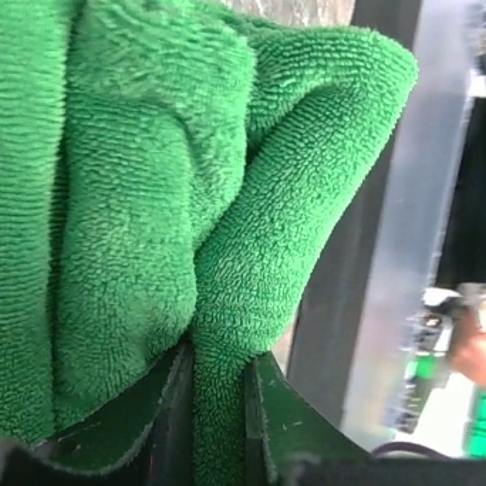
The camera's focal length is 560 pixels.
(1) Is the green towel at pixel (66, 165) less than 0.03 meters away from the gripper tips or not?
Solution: nope
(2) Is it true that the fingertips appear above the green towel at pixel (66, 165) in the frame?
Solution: nope
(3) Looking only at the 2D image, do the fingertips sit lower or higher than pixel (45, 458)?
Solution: higher
